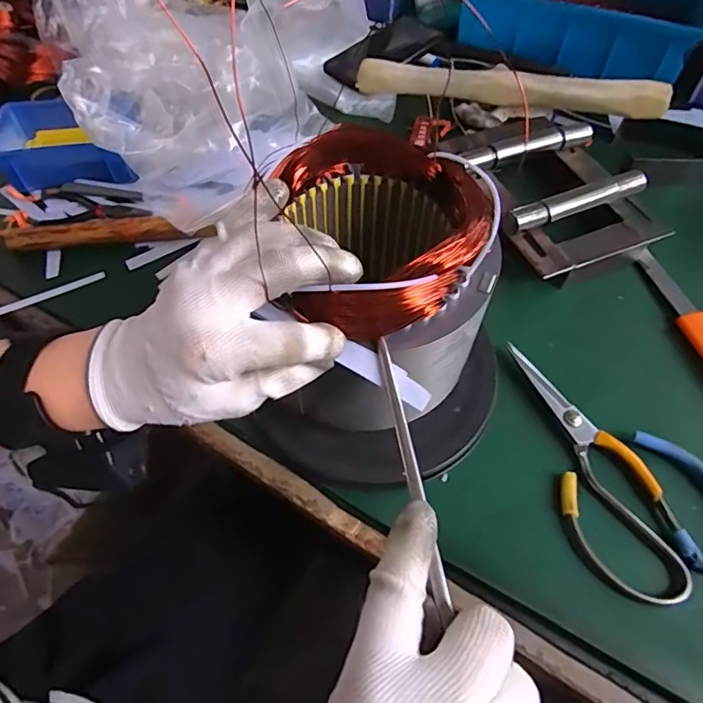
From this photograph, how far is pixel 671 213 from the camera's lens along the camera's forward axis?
55.8 cm

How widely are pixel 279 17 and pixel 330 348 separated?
515 millimetres

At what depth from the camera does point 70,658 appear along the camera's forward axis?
17.17 inches

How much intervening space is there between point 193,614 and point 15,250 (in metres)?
0.382

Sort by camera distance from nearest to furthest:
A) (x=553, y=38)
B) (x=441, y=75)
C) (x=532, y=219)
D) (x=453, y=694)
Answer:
(x=453, y=694), (x=532, y=219), (x=441, y=75), (x=553, y=38)

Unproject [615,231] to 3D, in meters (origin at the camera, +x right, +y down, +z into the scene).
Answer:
(0.236, -0.110, 0.471)

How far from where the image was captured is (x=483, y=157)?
19.75 inches

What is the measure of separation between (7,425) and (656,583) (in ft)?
1.282

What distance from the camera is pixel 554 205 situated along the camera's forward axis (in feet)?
1.525

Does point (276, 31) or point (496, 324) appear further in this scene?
point (276, 31)

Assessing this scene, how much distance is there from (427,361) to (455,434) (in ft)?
0.388

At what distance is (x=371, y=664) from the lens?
186 millimetres

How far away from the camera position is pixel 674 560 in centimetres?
35.2

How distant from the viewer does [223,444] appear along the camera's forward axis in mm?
398

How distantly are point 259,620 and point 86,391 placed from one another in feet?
1.031

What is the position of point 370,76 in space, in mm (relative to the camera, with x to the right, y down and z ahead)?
(22, -327, 585)

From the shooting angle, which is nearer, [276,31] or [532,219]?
[532,219]

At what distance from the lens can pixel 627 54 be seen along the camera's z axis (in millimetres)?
612

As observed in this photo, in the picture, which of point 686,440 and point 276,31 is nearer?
point 686,440

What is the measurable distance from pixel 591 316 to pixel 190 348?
372 mm

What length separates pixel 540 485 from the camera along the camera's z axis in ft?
1.271

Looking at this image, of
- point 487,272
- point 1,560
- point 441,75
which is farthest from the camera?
point 1,560

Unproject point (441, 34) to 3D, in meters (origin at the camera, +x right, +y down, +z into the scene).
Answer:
(0.125, -0.442, 0.688)
